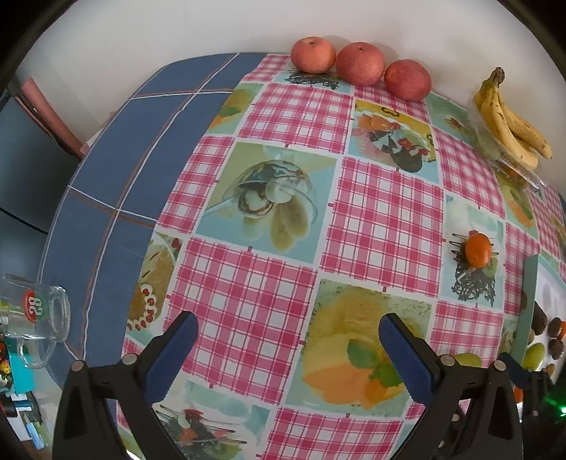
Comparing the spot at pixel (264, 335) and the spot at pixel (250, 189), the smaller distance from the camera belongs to the spot at pixel (264, 335).
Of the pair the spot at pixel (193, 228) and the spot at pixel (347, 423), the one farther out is the spot at pixel (193, 228).
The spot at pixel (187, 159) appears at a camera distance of twenty-two centimetres.
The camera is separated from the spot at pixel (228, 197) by twenty centimetres.
